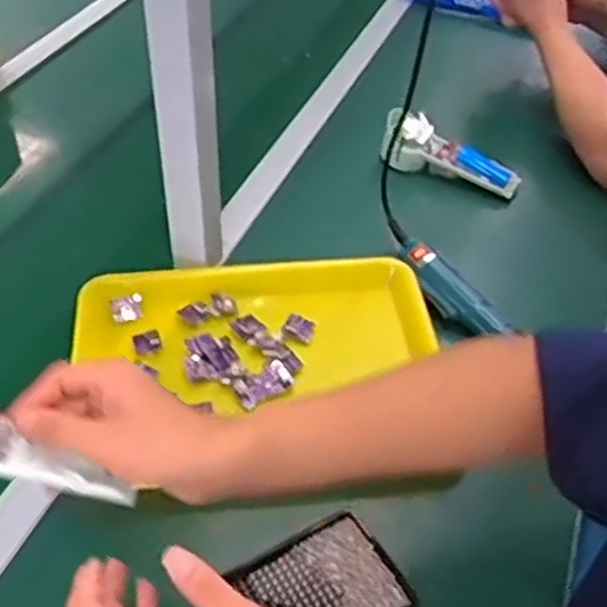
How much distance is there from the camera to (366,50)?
1.416 metres

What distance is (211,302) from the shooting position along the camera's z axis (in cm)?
74.7

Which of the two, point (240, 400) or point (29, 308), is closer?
point (240, 400)

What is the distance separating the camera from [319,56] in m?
1.126

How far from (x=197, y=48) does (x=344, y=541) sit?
0.408 meters

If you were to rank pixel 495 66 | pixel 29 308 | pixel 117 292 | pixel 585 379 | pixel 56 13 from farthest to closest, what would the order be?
pixel 56 13, pixel 495 66, pixel 29 308, pixel 117 292, pixel 585 379

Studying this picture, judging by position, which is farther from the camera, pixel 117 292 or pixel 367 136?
pixel 367 136

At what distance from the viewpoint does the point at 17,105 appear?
42.28 inches

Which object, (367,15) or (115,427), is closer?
(115,427)

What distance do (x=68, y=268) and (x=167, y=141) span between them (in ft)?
1.982

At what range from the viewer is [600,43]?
1.137 metres

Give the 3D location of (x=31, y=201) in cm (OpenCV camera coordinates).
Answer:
(-42.1, -15.8, 116.3)

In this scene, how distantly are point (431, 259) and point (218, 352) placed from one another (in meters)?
0.238

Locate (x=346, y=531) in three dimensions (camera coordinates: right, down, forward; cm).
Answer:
(3.3, 17.4, 57.3)

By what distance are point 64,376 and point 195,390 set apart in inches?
8.28

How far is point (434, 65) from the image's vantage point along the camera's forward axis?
1.409 metres

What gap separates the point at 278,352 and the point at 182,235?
156mm

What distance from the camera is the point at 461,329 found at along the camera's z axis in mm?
743

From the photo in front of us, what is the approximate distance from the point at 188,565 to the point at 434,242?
692 mm

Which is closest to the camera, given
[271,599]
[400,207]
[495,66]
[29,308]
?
[271,599]

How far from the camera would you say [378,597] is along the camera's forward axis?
537 mm

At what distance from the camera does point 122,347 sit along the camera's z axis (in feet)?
2.327

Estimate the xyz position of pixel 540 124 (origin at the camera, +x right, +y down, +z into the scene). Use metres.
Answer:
(0.308, -0.232, 0.992)
